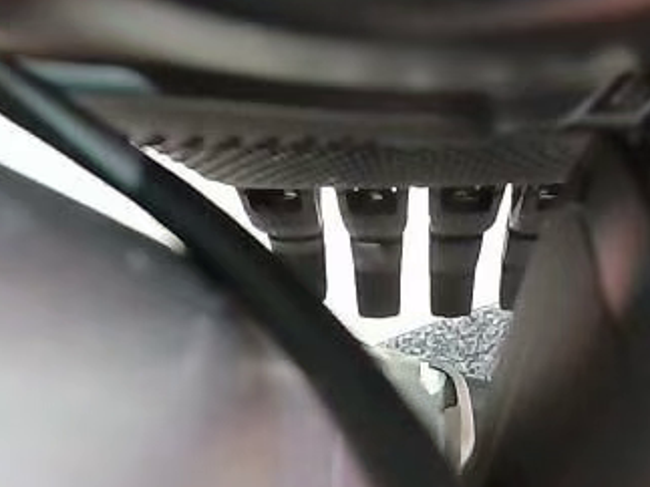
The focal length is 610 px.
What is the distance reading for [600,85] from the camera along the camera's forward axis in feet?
0.20

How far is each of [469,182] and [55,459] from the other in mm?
57

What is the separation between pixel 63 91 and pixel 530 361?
57 mm

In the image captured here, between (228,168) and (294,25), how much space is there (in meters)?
0.03

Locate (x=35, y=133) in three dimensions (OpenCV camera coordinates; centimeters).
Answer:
(-2.8, -1.0, 6.8)

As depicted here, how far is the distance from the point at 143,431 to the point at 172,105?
0.115ft

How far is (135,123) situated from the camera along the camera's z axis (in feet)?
0.25

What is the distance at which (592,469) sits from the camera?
2.29 inches

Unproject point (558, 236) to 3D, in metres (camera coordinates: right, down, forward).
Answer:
(0.027, -0.001, 0.067)

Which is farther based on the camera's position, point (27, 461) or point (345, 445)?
point (345, 445)

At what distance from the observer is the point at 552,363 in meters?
0.06

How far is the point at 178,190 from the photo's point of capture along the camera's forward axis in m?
0.07

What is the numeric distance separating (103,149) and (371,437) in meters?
0.04

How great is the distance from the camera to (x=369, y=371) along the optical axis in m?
0.07

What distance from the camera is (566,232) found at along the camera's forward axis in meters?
0.07

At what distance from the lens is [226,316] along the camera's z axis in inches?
2.60

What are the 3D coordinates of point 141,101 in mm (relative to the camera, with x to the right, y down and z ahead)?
(-19, -14, 71)

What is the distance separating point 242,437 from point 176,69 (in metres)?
0.04

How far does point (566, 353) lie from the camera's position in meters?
0.06
